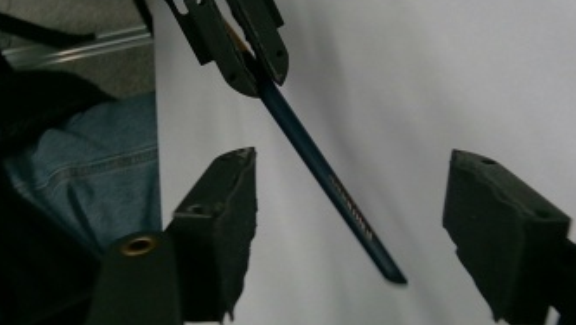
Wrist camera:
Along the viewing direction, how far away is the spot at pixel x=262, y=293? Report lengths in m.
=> 0.179m.
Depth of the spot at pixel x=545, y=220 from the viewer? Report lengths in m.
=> 0.066m.
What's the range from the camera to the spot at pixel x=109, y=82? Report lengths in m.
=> 1.073m.
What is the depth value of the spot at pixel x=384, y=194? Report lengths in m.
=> 0.190m.
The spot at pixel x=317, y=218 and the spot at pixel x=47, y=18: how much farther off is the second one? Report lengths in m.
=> 1.019m.
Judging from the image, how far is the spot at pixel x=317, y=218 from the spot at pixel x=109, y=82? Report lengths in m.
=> 1.050m.
